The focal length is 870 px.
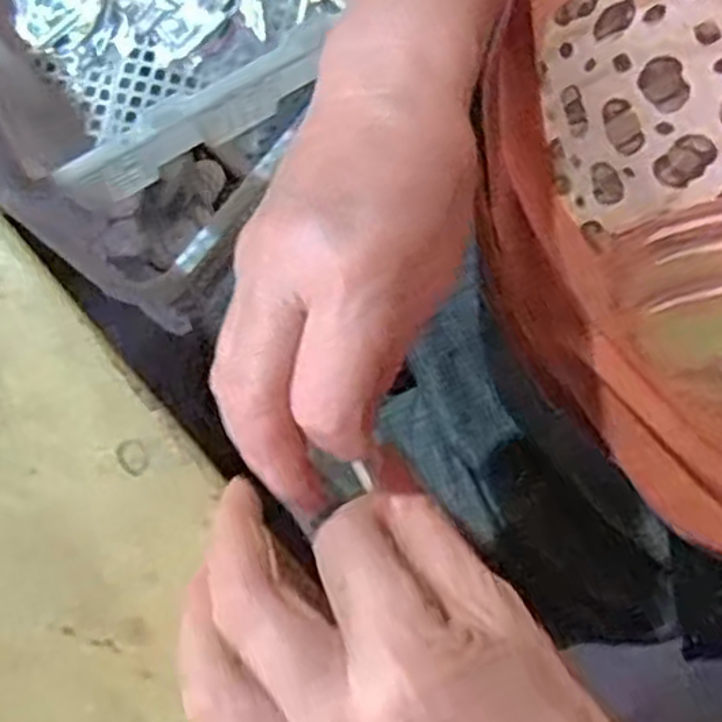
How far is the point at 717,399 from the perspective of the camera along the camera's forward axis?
1.067 feet

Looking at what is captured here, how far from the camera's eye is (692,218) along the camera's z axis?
29.6 centimetres

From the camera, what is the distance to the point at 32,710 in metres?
0.319

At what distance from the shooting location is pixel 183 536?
32.4cm

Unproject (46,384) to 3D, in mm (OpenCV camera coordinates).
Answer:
(-118, 7, 324)

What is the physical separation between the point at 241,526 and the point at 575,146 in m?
0.181

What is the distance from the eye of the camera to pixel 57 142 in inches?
28.71

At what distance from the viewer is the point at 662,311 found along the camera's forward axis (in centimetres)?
32.6

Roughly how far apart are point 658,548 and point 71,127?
57.3cm

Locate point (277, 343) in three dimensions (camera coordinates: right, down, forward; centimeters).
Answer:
(-2.5, -0.7, 25.2)

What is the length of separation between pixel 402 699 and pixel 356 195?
0.132 m

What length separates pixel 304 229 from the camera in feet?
0.811

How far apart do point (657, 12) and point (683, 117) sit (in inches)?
1.41

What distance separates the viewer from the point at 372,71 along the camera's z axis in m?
0.273

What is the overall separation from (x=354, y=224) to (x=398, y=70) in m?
0.063

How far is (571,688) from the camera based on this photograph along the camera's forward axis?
0.270 m

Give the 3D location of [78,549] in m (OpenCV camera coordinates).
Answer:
(-0.103, 0.065, 0.323)
